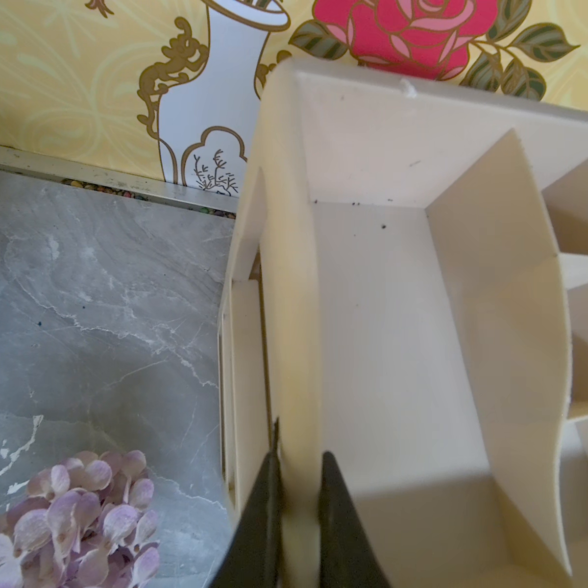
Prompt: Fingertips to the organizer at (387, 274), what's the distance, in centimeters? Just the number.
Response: 13

